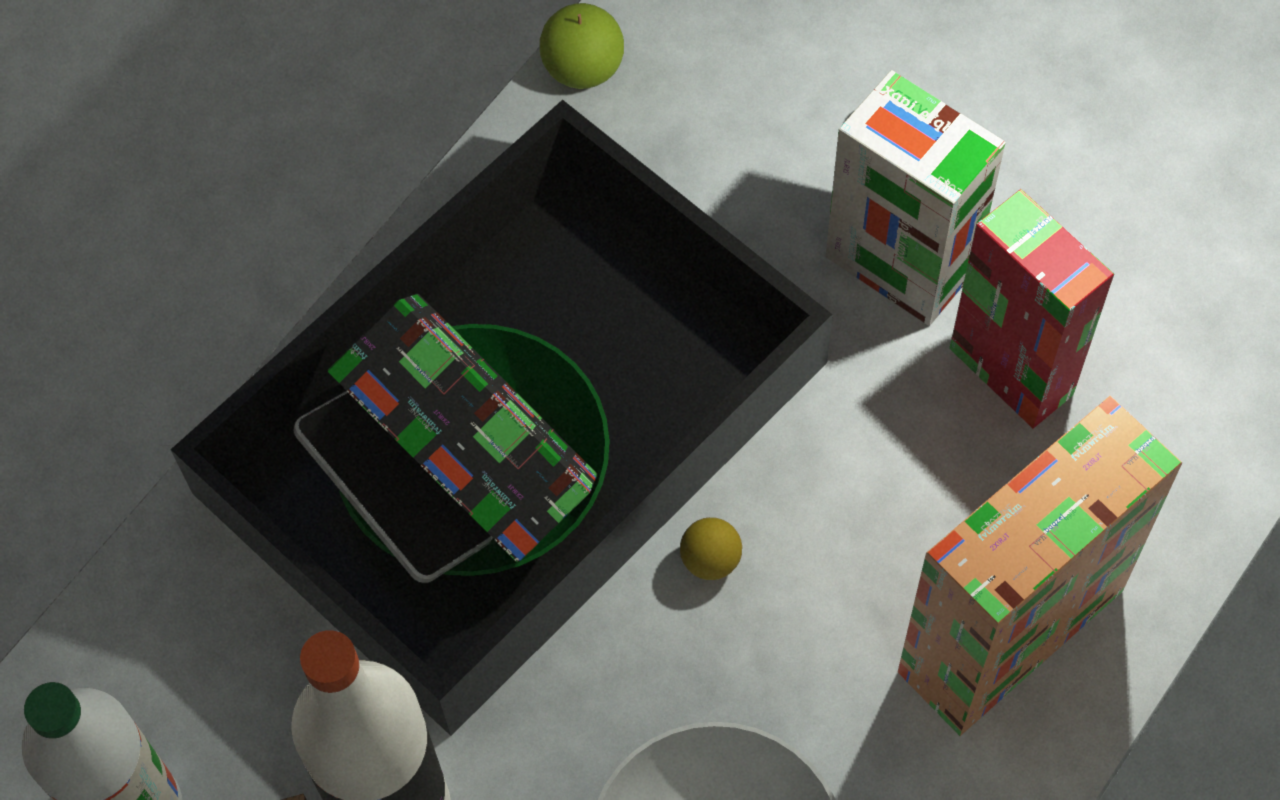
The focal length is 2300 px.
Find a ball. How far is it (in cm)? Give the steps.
Location: (711, 548)
Endpoints: (711, 517), (711, 579)
Span in pixels = 579 - 517 = 62 px
Real span ≈ 4.2 cm
Distance from the camera = focal length · real span / span in pixels = 2300 · 4.2 / 62 = 155.8 cm
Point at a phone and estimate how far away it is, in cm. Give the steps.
Location: (390, 489)
Endpoints: (308, 413), (458, 563)
Span in pixels = √((458 - 308)² + (563 - 413)²) = 212 px
Real span ≈ 14.5 cm
Distance from the camera = focal length · real span / span in pixels = 2300 · 14.5 / 212 = 157.3 cm
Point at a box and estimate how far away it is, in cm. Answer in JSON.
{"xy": [910, 195], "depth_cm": 153.6}
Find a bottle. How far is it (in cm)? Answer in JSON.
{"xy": [90, 748], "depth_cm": 135.6}
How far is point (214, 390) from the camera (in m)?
2.662
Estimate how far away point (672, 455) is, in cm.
154.2
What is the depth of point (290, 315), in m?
2.703
